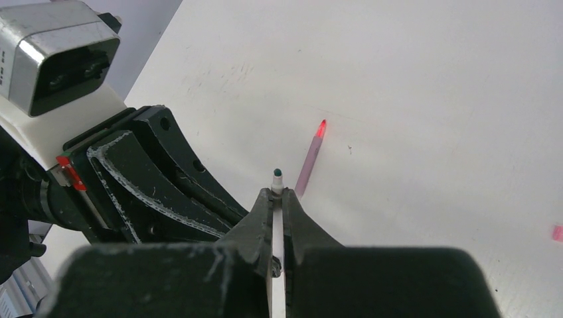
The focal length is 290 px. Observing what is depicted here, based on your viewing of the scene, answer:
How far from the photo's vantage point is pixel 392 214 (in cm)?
29.5

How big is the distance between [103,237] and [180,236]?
4.1cm

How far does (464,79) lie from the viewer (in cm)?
30.6

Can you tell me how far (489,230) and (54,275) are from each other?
66.6cm

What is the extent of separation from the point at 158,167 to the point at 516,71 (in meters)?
0.345

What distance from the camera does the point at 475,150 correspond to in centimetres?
28.0

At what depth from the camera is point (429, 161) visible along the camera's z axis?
296mm

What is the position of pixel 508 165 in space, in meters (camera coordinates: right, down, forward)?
(0.212, 0.004, 0.265)

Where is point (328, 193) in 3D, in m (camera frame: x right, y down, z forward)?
(0.054, 0.037, 0.333)

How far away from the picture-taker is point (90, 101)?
158 mm

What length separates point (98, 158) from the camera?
0.135 meters

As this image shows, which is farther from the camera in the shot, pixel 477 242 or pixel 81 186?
pixel 477 242

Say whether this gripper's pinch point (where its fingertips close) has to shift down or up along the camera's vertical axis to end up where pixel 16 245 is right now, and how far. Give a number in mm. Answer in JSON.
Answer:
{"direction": "down", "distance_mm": 41}

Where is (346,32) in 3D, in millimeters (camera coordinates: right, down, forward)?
(89, -179, 393)

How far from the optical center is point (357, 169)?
0.327m

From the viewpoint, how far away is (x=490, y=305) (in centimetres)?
3.1

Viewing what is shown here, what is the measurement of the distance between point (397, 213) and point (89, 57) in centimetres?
28.2

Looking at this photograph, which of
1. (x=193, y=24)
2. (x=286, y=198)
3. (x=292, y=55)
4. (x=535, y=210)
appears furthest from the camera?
(x=193, y=24)

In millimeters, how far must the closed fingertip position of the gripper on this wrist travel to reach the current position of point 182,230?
61

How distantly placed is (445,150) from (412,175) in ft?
0.134

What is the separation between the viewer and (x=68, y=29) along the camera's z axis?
119mm

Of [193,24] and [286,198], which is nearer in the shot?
[286,198]

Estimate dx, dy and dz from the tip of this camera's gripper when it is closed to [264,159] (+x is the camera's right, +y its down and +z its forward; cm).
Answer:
(-2.2, -2.0, 23.7)

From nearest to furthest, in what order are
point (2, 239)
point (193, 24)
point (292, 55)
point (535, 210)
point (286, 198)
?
point (286, 198), point (2, 239), point (535, 210), point (292, 55), point (193, 24)

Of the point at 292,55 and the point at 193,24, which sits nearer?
the point at 292,55

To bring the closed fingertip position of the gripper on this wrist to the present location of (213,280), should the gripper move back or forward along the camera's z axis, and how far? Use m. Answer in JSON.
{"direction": "back", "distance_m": 0.117}

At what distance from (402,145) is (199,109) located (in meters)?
0.321
